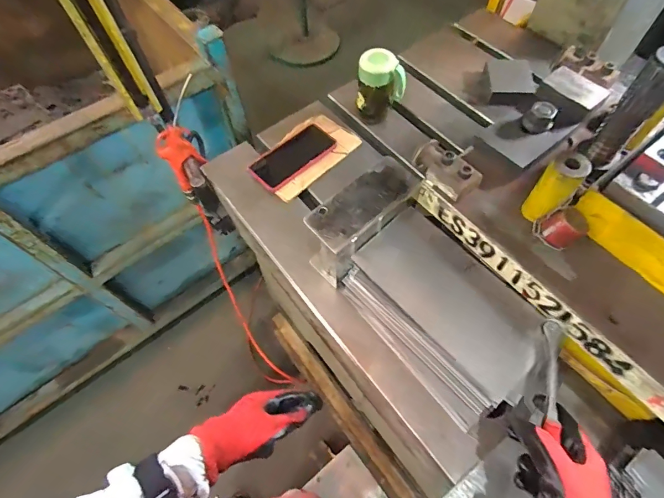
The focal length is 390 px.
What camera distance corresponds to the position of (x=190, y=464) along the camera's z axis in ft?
1.23

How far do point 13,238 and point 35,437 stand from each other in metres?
1.13

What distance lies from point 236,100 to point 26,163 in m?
0.49

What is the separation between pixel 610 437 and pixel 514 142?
1.359 ft

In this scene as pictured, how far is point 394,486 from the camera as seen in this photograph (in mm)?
1178

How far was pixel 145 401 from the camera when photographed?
166.0 cm

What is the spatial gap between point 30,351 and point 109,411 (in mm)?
527

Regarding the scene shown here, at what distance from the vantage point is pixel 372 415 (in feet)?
4.05

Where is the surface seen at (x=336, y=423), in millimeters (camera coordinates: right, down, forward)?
(15, 557, 1258)

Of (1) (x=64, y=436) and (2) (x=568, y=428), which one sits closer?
(2) (x=568, y=428)

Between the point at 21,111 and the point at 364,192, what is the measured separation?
1671 mm

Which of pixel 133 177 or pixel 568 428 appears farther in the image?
pixel 133 177

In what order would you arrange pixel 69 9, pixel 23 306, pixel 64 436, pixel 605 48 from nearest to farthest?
1. pixel 69 9
2. pixel 605 48
3. pixel 23 306
4. pixel 64 436

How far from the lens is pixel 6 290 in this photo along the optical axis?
3.295 feet

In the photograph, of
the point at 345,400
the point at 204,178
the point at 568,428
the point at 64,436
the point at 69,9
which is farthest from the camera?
the point at 64,436

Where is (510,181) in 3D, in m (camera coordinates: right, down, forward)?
(0.247, -0.093, 0.544)

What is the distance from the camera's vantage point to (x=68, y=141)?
81.6 centimetres

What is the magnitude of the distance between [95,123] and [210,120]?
28.1cm

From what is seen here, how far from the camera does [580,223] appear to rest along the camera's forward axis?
1.496 feet

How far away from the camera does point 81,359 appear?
55.68 inches

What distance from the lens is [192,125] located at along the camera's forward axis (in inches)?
39.50

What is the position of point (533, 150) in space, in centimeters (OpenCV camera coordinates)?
(27.8, -13.6, 54.3)

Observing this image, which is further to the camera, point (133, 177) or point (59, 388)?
point (59, 388)
